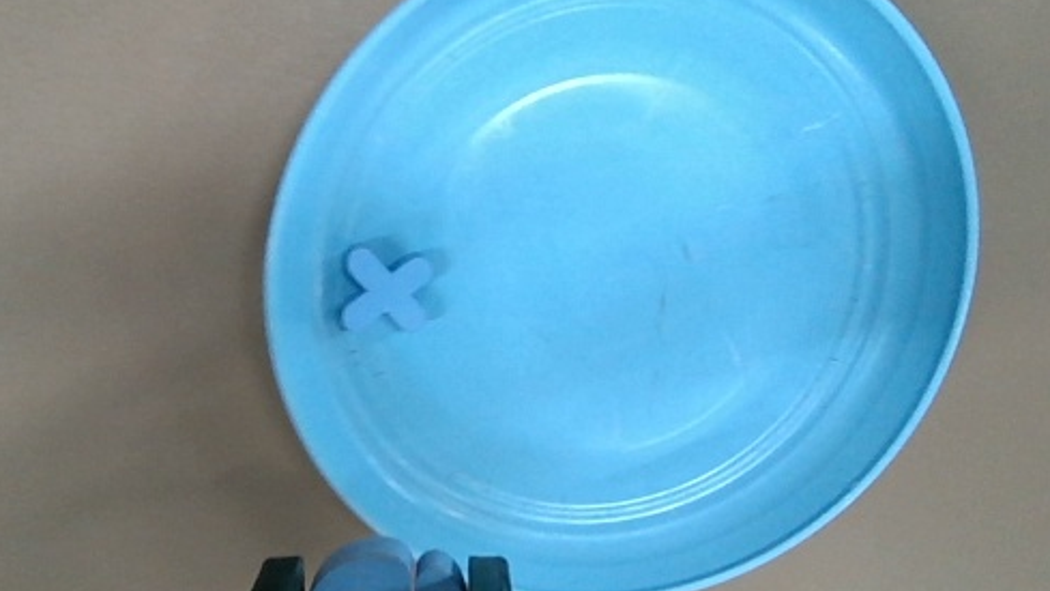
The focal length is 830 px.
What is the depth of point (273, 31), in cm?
22.3
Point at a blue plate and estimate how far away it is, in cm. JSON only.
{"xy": [621, 246], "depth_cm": 24.3}
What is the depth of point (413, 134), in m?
0.225
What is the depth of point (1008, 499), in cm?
28.5
